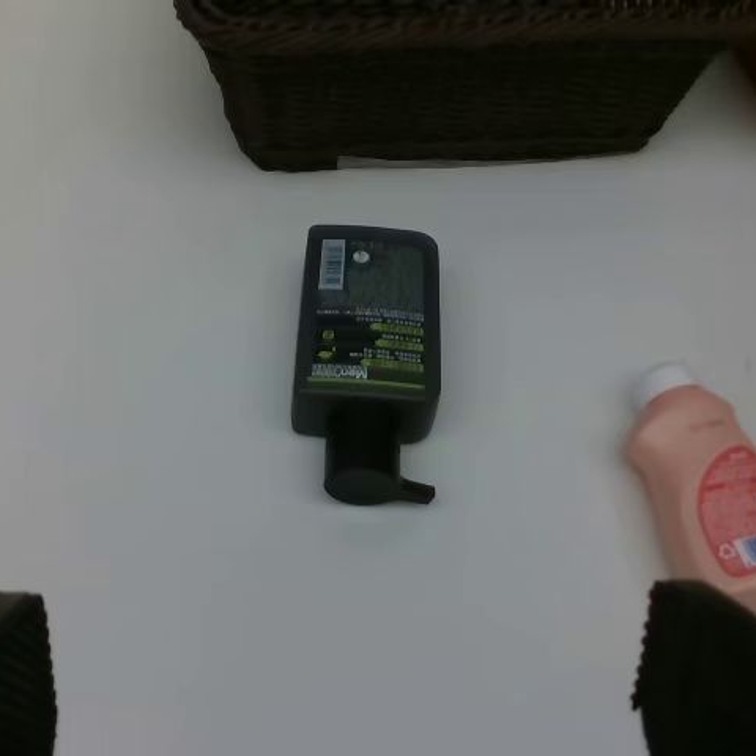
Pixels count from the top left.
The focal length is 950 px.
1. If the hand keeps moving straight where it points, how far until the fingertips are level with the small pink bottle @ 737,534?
Estimated 21.9 cm.
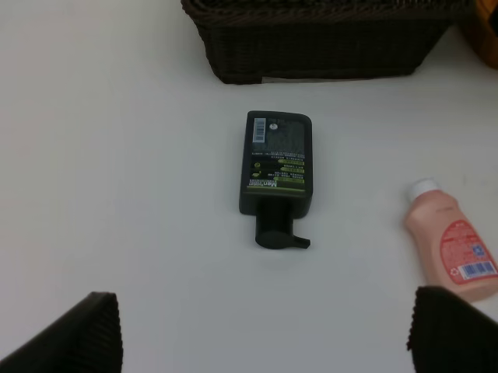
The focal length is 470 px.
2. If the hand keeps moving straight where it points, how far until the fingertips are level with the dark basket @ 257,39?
Estimated 38.8 cm.
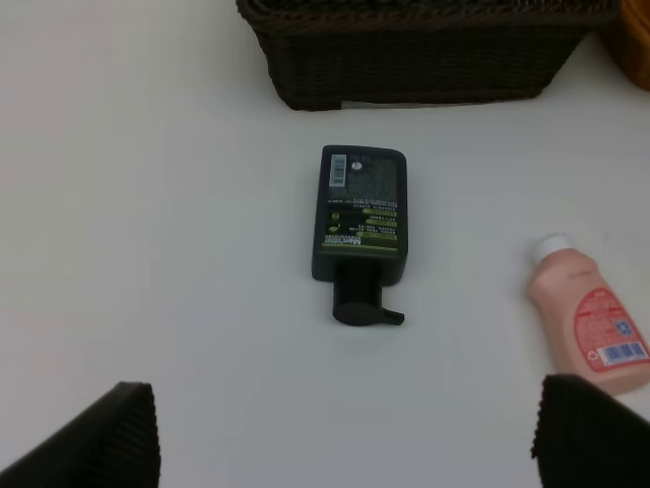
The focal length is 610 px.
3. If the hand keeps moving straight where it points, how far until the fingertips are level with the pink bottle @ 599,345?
Estimated 21.8 cm.
